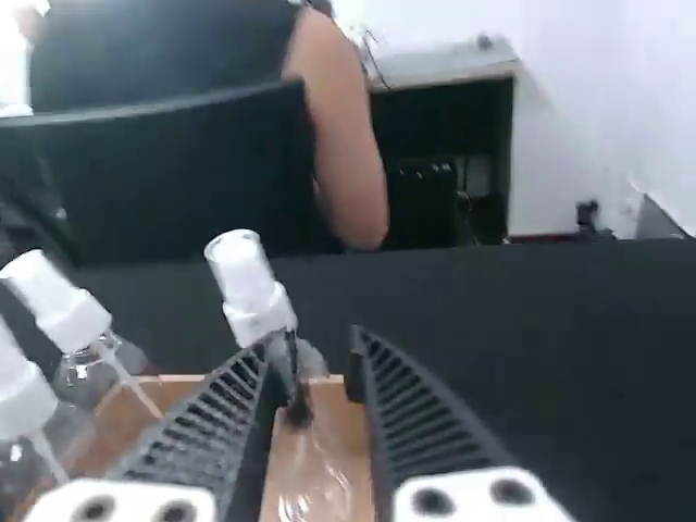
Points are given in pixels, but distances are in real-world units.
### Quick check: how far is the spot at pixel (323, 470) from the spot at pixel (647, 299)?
23.7cm

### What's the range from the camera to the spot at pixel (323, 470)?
25.4cm

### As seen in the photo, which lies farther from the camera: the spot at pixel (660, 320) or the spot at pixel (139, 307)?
the spot at pixel (139, 307)

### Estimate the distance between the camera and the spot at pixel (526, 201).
196.1cm

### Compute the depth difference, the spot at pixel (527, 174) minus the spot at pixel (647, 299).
158.2cm

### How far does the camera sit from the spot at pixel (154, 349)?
36.1cm

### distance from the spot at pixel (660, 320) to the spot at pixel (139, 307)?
38.3cm

